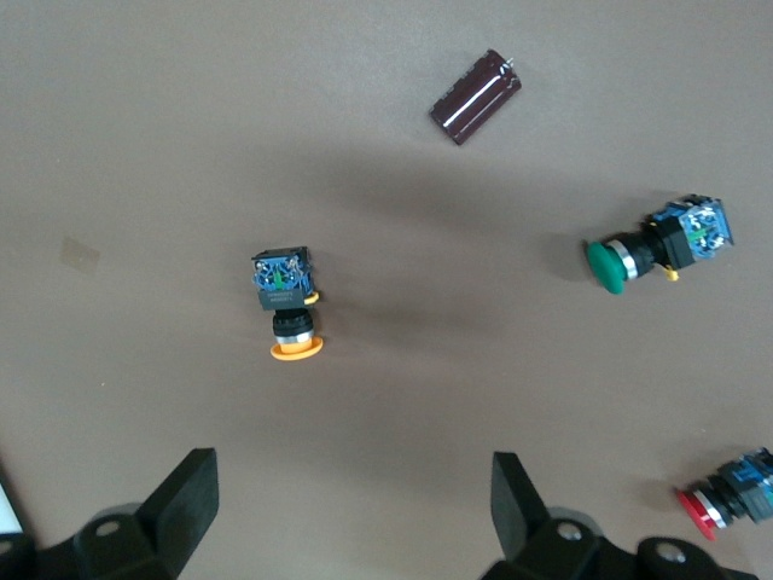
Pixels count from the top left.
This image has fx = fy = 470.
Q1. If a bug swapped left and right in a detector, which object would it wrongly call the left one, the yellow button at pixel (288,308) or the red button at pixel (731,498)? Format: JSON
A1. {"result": "the red button"}

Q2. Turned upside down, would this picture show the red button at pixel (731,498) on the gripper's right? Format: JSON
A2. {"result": "no"}

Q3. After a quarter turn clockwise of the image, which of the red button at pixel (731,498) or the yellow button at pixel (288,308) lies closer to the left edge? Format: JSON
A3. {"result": "the red button"}

